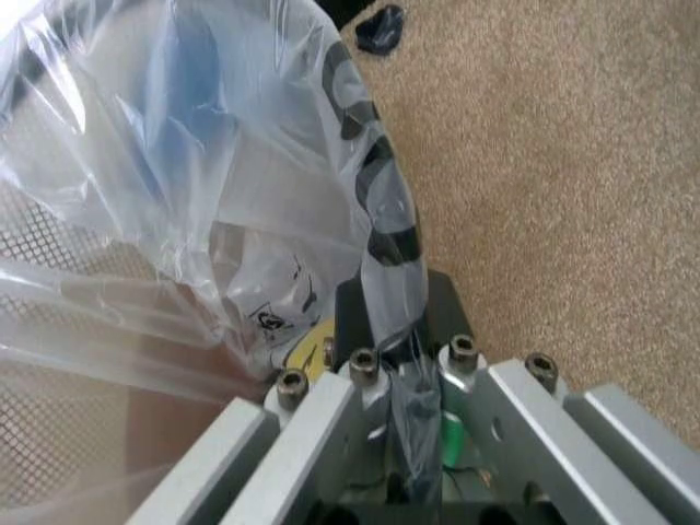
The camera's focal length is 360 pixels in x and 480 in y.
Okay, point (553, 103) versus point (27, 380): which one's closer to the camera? Point (27, 380)
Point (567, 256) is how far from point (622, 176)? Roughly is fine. 6 cm
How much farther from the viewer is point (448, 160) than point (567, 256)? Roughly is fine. 6 cm
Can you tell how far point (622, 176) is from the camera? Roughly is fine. 28 cm
